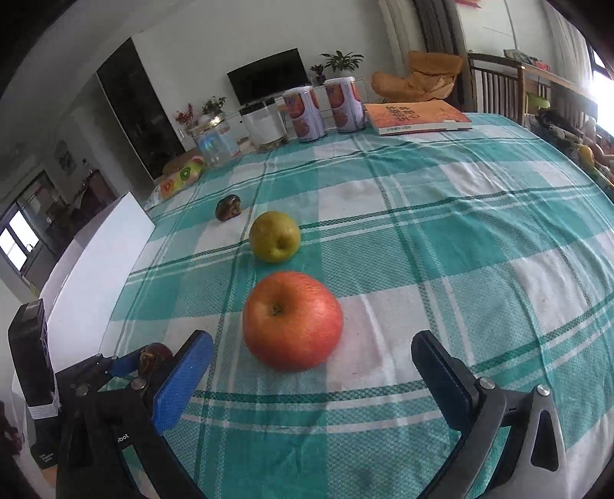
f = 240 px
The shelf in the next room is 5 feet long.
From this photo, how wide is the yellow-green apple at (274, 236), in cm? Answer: 4.9cm.
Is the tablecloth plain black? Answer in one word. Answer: No
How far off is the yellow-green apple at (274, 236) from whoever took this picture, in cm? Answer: 20.7cm.
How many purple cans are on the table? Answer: Two cans.
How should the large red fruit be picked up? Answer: Grip it gently around its middle so it doesn't bruise or roll away.
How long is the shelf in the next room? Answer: 5 feet.
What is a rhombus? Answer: A rhombus is a four-sided flat shape whose sides are all equal in length.
